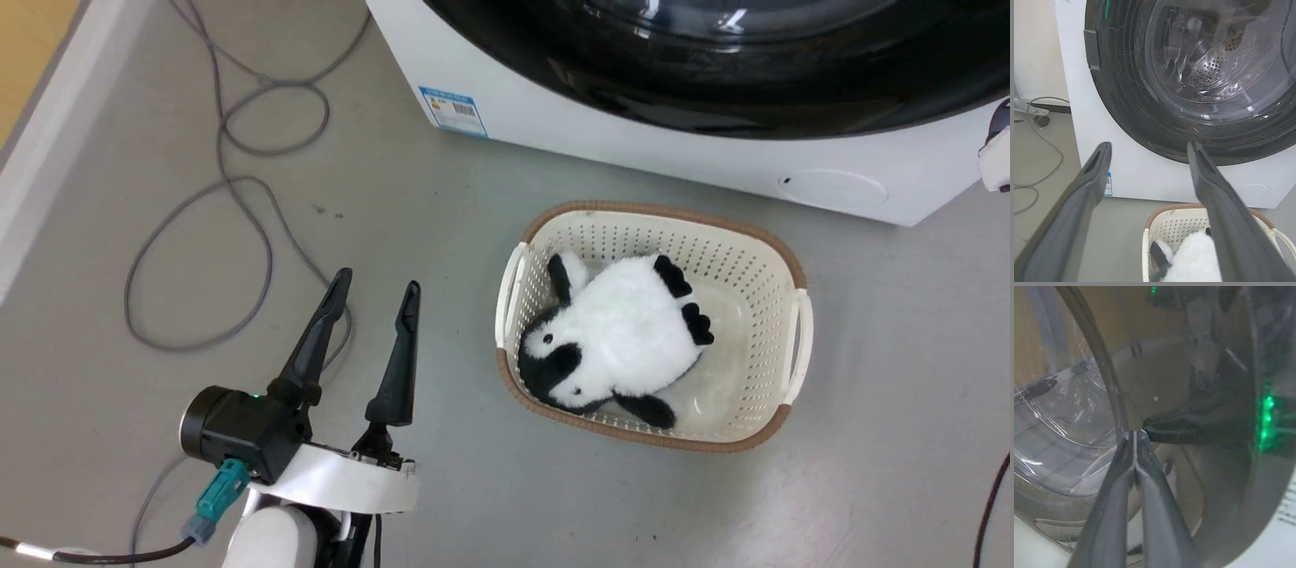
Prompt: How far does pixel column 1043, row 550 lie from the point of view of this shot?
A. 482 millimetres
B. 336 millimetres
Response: A

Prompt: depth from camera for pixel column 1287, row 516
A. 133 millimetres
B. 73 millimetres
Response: A

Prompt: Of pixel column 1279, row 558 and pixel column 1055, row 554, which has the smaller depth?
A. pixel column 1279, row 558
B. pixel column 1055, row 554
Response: A

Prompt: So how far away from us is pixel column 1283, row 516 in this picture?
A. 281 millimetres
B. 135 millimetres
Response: B

